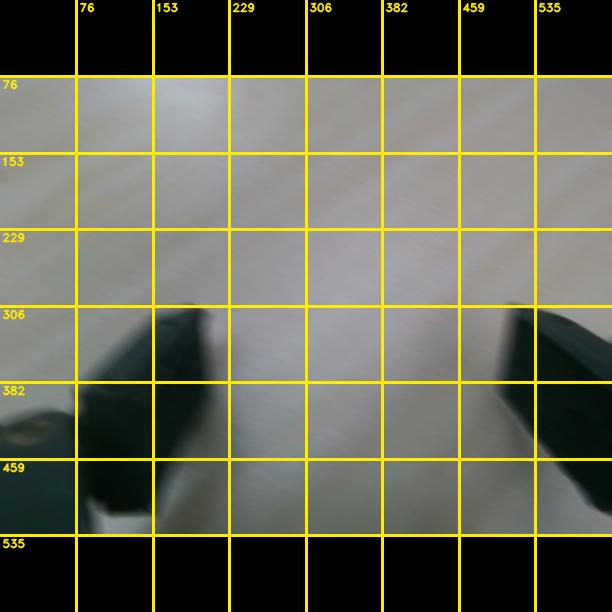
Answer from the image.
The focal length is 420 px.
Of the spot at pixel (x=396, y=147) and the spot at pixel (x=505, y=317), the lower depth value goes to the spot at pixel (x=505, y=317).
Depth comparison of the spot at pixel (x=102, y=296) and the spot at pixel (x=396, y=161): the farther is the spot at pixel (x=396, y=161).
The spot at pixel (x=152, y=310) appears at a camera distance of 111mm.
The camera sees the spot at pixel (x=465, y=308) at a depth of 113mm.
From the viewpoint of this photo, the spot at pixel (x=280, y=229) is 122mm away.
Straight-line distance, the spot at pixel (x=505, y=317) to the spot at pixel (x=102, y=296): 110mm.
